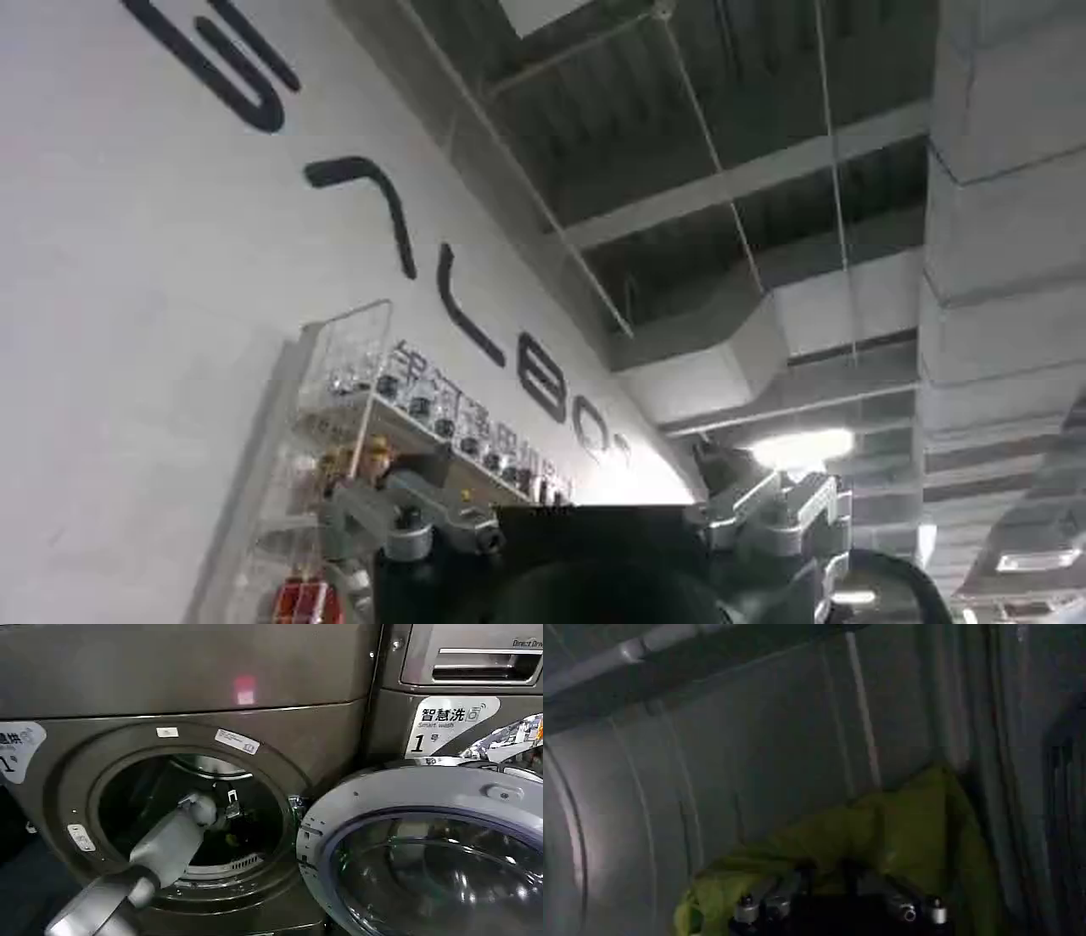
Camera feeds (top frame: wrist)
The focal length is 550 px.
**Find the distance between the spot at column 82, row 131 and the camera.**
approximately 37.7 cm

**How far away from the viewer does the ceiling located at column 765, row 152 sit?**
approximately 105.2 cm

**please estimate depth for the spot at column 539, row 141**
approximately 120.9 cm

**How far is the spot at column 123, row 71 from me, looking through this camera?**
approximately 42.0 cm

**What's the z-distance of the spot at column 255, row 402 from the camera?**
approximately 43.8 cm

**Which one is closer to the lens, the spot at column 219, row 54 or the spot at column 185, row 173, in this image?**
the spot at column 185, row 173

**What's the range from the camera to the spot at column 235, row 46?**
approximately 53.7 cm

